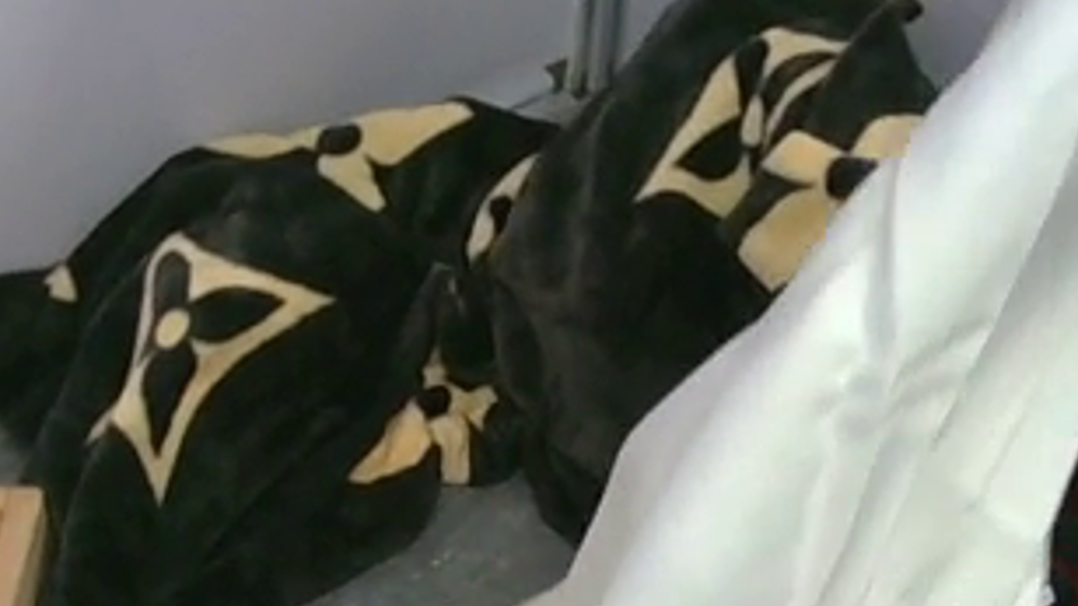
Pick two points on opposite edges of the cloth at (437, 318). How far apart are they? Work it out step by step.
True span ≈ 42.8 cm
Opposite edges: (29, 467), (877, 159)
Span in pixels = √((877 - 29)² + (467 - 159)²) = 902 px
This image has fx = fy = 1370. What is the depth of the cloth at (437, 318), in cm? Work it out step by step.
Distance = focal length × true span / span in pixels = 1370 × 42.8 / 902 = 65.0 cm
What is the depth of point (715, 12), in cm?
78.3
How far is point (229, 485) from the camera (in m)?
0.668
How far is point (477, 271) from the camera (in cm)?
78.5
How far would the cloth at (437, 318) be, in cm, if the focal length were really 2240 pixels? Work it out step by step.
Distance = focal length × true span / span in pixels = 2240 × 42.8 / 902 = 106.3 cm
